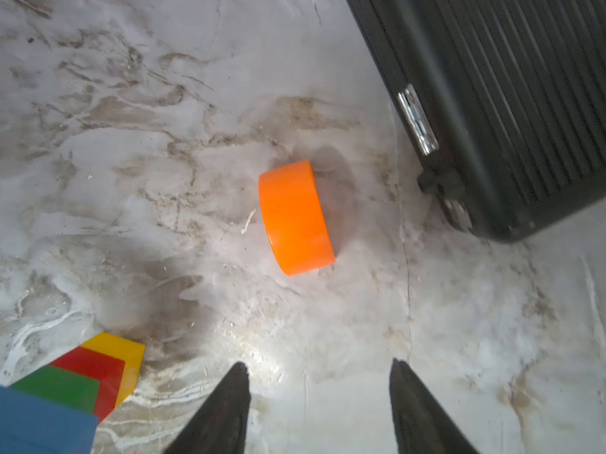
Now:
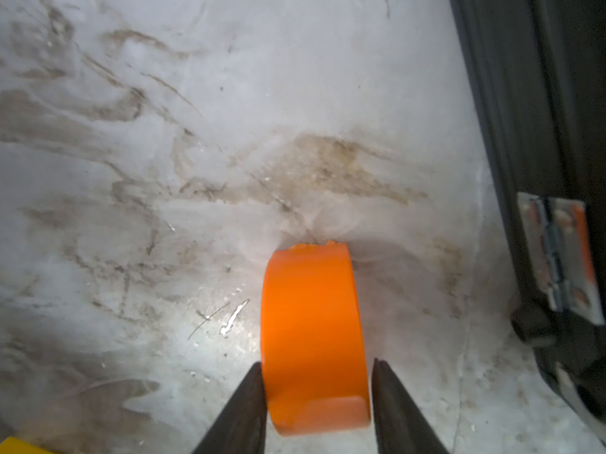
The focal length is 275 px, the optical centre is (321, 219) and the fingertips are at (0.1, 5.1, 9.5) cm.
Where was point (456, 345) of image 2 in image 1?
[396, 219]
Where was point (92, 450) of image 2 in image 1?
[159, 335]
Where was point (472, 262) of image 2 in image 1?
[395, 161]
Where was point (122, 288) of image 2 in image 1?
[175, 211]
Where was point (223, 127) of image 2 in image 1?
[232, 100]
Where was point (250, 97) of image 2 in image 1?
[246, 80]
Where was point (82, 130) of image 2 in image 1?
[148, 113]
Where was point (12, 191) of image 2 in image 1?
[106, 157]
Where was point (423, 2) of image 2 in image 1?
[339, 14]
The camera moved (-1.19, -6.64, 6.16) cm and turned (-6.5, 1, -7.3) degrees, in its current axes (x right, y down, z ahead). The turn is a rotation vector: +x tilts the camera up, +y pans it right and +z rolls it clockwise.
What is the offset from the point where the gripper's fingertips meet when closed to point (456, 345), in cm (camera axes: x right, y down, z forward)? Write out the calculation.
In image 1: (396, 219)
Lens distortion: small
Without the rotation = (396, 219) rotated by (6.5, -1, 7.3) degrees = (393, 197)
Parallax in y = 197 − 345 = -148 px
Pixels from centre = 197 − 219 = -22 px
Depth = (focal length × move down − pixels from centre × move ahead) ÷ parallax = (275 × (-6.64) − (-22) × 6.16) ÷ (-148) = (-1826 − (-135.52)) ÷ (-148) = -1690.48 ÷ (-148) = 11.4 cm
Right of the camera ≈ 5.6 cm
Down from the camera ≈ 4.8 cm
From the fingertips = (right, down, depth) − fingertips = (5.6, 4.8, 11.4) − (0.1, 5.1, 9.5) = (5.5, -0.3, 1.9) cm
Between the fingers? no
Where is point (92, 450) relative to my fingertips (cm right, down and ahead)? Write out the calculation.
In image 1: (159, 335)
Lens distortion: small
Without the rotation = (159, 335) rotated by (6.5, -1, 7.3) degrees = (147, 280)
Parallax in y = 280 − 450 = -170 px
Pixels from centre = 280 − 219 = 61 px
Depth = (focal length × move down − pixels from centre × move ahead) ÷ parallax = (275 × (-6.64) − 61 × 6.16) ÷ (-170) = (-1826 − 375.76) ÷ (-170) = -2201.76 ÷ (-170) = 13.0 cm
Right of the camera ≈ -10.9 cm
Down from the camera ≈ 10.2 cm
From the fingertips = (right, down, depth) − fingertips = (-10.9, 10.2, 13.0) − (0.1, 5.1, 9.5) = (-11.0, 5.1, 3.5) cm
Between the fingers? no
